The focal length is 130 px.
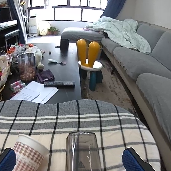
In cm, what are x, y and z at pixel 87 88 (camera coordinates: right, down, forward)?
(2.2, 3.6, 142.9)

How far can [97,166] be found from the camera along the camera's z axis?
0.777ft

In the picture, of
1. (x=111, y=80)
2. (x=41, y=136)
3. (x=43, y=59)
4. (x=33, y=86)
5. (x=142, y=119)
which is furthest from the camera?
(x=111, y=80)

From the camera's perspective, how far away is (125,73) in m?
1.327

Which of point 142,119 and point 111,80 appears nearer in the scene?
point 142,119

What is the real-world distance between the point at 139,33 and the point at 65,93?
2.091 metres

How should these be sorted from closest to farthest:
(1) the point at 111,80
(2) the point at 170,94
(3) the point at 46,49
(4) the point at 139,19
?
1. (2) the point at 170,94
2. (3) the point at 46,49
3. (1) the point at 111,80
4. (4) the point at 139,19

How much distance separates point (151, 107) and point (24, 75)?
863 mm

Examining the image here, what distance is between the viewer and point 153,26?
203.0cm

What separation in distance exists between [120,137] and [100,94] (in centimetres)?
105.0

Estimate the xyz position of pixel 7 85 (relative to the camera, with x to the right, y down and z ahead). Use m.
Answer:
(-0.419, -0.018, 0.610)

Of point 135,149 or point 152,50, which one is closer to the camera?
point 135,149

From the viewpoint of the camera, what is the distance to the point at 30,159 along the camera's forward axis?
0.597ft

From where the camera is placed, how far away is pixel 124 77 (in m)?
1.366

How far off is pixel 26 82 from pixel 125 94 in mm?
1121

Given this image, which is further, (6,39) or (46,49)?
(6,39)

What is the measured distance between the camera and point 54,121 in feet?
1.099

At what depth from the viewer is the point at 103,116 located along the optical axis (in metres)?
0.375

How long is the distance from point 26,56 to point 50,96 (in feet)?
0.972

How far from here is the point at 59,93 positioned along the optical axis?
59.6 centimetres

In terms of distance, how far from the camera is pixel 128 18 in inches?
110.98

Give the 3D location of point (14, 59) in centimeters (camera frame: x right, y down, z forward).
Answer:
(-46.6, -19.8, 76.2)

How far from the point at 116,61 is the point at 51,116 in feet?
4.622
